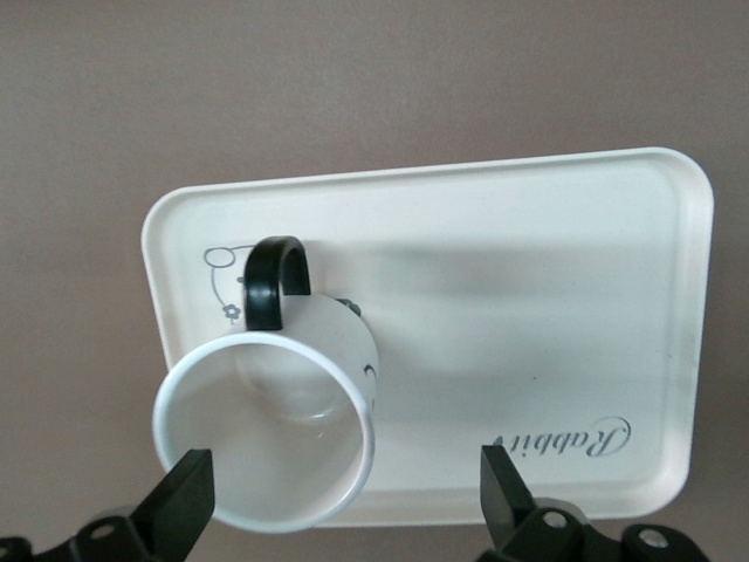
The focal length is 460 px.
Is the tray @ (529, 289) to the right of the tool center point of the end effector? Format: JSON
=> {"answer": true}
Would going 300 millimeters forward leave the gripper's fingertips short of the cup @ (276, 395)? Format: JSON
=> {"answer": false}
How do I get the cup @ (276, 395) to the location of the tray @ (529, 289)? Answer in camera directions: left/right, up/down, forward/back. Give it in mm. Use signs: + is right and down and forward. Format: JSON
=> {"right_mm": 149, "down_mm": -64, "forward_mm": -16}
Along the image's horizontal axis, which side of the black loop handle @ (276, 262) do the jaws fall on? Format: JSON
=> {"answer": "right"}
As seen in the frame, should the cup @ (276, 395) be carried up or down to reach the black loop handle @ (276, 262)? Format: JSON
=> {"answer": "up"}
